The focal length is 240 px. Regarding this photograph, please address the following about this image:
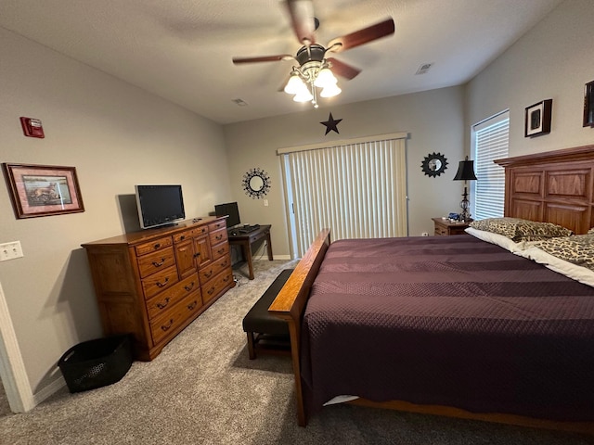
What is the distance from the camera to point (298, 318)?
4.46ft

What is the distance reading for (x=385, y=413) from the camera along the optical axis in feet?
4.72

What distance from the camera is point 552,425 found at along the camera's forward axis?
111 cm

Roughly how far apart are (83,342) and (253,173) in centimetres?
335

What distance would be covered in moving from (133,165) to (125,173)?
0.48ft

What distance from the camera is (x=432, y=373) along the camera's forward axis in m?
1.16

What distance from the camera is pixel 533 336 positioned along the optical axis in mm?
1037

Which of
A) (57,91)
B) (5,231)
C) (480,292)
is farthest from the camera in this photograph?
(57,91)

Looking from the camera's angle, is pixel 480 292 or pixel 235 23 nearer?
pixel 480 292

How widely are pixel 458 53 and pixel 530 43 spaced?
1.93ft

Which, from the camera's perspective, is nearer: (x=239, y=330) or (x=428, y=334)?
(x=428, y=334)

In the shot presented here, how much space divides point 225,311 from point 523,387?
2615 mm

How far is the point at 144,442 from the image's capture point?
1.40m

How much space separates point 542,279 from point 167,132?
13.0ft

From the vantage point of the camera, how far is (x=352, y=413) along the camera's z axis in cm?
146

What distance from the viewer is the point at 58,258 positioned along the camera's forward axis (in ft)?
6.29

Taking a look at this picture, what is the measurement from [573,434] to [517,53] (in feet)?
10.6

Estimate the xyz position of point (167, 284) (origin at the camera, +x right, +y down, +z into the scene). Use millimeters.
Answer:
(-1250, 596, 2297)

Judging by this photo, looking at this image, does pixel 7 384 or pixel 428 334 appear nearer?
pixel 428 334

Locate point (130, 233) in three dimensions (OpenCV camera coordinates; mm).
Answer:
(-1767, 113, 2523)

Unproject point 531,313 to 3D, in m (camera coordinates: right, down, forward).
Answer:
(1.10, 0.43, 1.11)

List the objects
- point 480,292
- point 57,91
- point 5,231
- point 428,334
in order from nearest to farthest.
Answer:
point 428,334 < point 480,292 < point 5,231 < point 57,91

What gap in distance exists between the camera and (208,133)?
161 inches
